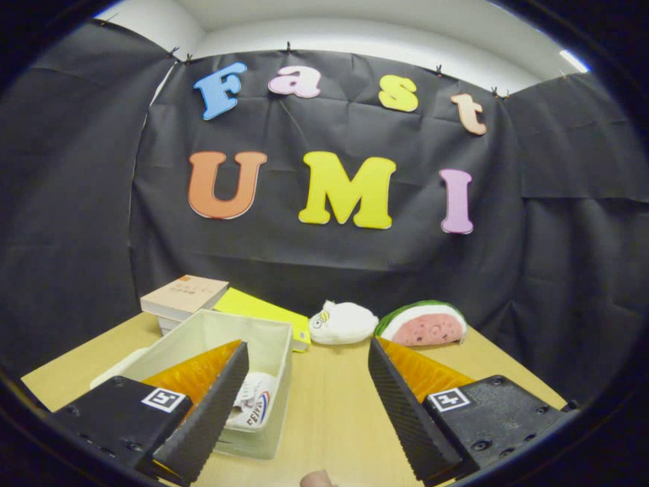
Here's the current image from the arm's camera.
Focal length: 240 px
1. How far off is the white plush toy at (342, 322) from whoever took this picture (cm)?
Around 59.4 centimeters.
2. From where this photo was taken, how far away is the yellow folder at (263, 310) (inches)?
Roughly 24.9 inches.
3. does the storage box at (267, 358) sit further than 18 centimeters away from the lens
Yes
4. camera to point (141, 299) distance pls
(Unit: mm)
It's 444 millimeters away.
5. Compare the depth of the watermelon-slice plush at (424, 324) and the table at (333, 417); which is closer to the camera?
The table is closer.
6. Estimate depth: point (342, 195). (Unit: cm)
The camera is 88.7 centimeters from point (342, 195).
